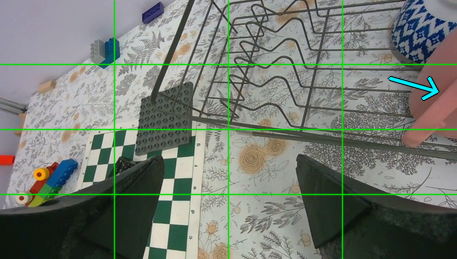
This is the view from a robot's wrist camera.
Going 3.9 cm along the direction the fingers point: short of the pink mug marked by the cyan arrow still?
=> Yep
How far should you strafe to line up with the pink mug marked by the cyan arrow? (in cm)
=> 17.7 cm right
